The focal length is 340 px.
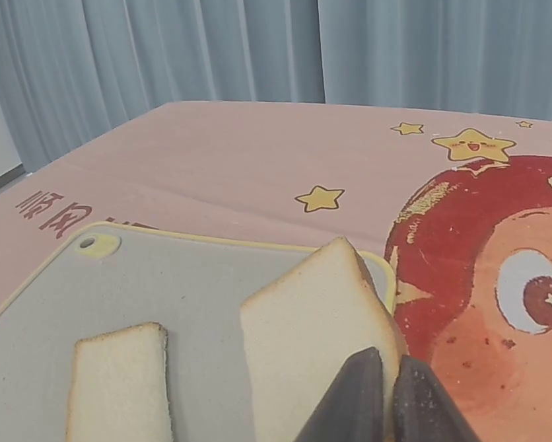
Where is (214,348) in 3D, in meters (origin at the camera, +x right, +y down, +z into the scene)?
(-0.032, 0.061, 0.169)

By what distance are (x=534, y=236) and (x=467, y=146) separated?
0.144 m

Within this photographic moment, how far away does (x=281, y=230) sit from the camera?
0.242 m

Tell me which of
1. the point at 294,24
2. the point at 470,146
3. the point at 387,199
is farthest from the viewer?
the point at 294,24

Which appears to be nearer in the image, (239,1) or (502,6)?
(502,6)

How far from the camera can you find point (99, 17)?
133.7 cm

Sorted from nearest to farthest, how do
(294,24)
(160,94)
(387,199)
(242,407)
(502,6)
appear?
(242,407) < (387,199) < (502,6) < (294,24) < (160,94)

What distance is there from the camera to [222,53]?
1.118 m

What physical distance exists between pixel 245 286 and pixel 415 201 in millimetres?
133

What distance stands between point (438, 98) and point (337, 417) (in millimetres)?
967

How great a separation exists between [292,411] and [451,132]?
320mm

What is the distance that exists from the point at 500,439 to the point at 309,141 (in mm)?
313

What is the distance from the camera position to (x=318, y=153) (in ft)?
1.088

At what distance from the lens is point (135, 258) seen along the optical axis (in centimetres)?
24.5

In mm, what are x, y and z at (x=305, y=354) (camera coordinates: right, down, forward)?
(8, 42, 108)

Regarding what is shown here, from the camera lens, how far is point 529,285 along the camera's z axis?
0.490ft

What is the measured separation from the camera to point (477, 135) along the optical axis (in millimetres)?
303

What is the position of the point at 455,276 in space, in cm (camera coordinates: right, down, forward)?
(9.6, 3.3, 17.1)

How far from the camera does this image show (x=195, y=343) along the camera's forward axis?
173mm

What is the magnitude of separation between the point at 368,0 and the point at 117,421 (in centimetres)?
95.4

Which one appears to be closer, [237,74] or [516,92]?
[516,92]

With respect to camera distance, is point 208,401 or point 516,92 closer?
point 208,401

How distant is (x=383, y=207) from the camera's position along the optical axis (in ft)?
0.779
